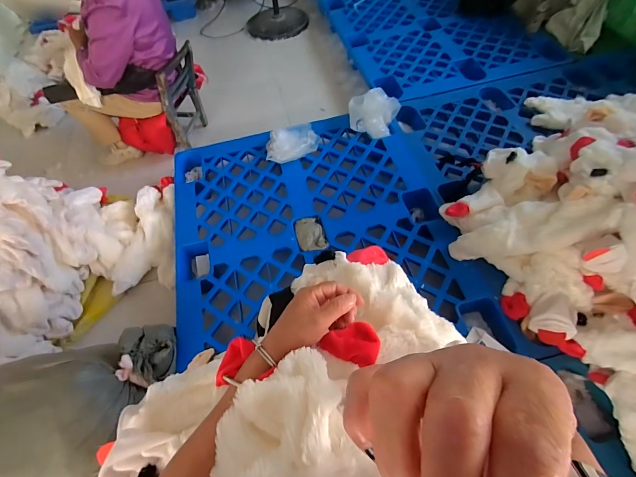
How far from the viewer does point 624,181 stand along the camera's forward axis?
97.3cm

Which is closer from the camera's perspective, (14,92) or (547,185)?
(547,185)

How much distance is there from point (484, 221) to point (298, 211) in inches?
25.49

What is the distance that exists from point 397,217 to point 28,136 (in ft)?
6.997

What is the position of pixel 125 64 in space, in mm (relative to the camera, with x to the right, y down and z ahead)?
(-725, -655, 1245)

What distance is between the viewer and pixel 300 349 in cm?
36.8

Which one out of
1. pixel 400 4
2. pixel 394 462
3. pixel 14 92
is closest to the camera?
pixel 394 462

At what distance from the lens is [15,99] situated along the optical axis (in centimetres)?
181.5

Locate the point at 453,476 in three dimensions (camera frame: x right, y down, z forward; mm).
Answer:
(41, 73, 104)

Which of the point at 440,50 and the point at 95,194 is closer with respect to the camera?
the point at 95,194

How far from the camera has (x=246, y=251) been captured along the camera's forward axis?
4.006 feet

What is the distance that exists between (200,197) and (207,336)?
0.596 metres

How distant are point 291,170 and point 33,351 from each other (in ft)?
3.721

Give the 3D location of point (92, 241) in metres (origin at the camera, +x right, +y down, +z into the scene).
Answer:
(-0.871, 0.010, 1.281)

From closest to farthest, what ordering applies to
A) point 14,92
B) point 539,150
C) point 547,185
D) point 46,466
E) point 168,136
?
1. point 46,466
2. point 547,185
3. point 539,150
4. point 168,136
5. point 14,92

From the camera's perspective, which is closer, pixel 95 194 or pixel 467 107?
pixel 95 194

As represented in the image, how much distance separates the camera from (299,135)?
141.6 centimetres

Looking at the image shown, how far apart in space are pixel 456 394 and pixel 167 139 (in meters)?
1.783

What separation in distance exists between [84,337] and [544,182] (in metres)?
1.666

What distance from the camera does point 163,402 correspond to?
511 millimetres

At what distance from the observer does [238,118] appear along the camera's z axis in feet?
6.770

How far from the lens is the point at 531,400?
12.0 centimetres

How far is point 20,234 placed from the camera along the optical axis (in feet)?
3.649
